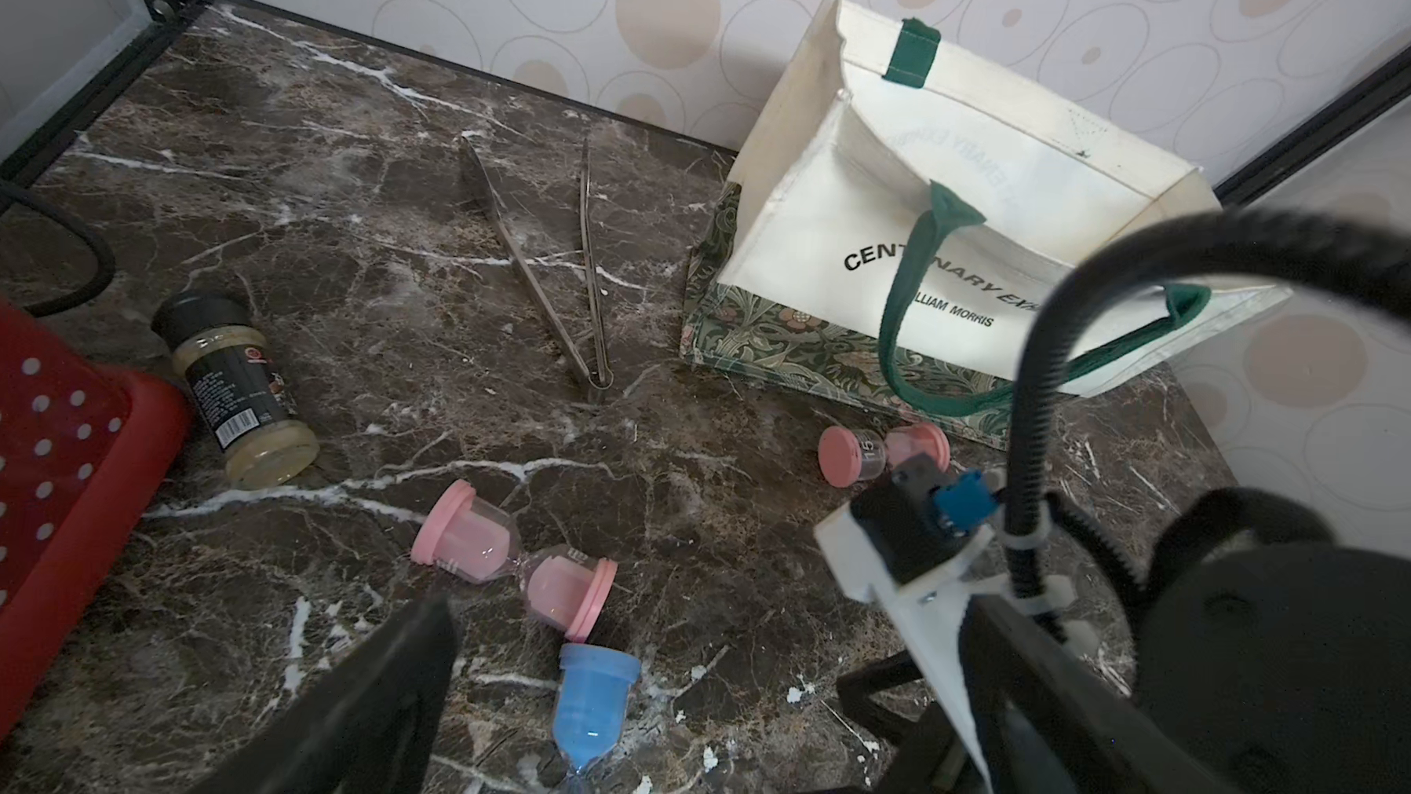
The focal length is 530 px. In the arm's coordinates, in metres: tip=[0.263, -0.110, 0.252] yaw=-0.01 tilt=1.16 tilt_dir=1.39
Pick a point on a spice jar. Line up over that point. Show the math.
Spice jar: pixel (221, 360)
Going straight down, the gripper lands at: (537, 716)
Gap right in the image ≈ -0.195 m
Gap up in the image ≈ 0.141 m
Image right, in the arm's axes = (cos(yaw), sin(yaw)) = (cos(-0.01), sin(-0.01)) = (1.000, -0.010)
Image up, in the arm's axes = (-sin(yaw), cos(yaw)) = (0.010, 1.000)
Move = gap right * image right + gap up * image up = -0.195 * (1.000, -0.010) + 0.141 * (0.010, 1.000) = (-0.194, 0.143) m
New position = tip + move = (0.263, -0.110) + (-0.194, 0.143) = (0.069, 0.033) m
Distance to move = sqrt((-0.194)^2 + 0.143^2) = 0.241 m
Lined up already (within 0.02 m)? 0.241 >= 0.02, so no
